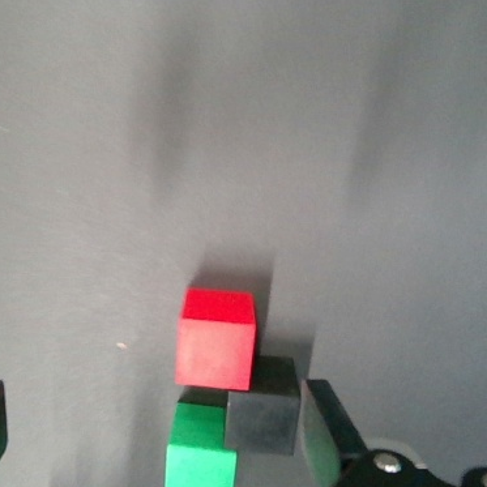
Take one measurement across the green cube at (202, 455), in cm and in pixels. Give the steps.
Real span ~ 3.1 cm
Edges: (167, 451), (235, 460)
Span in the image = sqrt((235 - 167)**2 + (460 - 451)**2) = 69 px
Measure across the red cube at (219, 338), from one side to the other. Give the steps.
Real span ~ 3.3 cm
Edges: (177, 335), (255, 342)
Span in the image = sqrt((255 - 177)**2 + (342 - 335)**2) = 78 px
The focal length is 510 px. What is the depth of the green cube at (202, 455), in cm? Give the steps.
Distance from the camera = focal length * real span / span in the image = 510 * 3.1 / 69 = 22.9 cm
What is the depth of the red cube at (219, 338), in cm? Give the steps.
Distance from the camera = focal length * real span / span in the image = 510 * 3.3 / 78 = 21.6 cm
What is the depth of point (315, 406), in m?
0.132
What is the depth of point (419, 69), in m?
0.225
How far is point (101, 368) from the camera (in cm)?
27.2
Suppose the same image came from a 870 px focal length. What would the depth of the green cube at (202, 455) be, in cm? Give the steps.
Distance from the camera = focal length * real span / span in the image = 870 * 3.1 / 69 = 39.1 cm
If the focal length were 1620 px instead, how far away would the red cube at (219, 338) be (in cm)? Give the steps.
Distance from the camera = focal length * real span / span in the image = 1620 * 3.3 / 78 = 68.5 cm
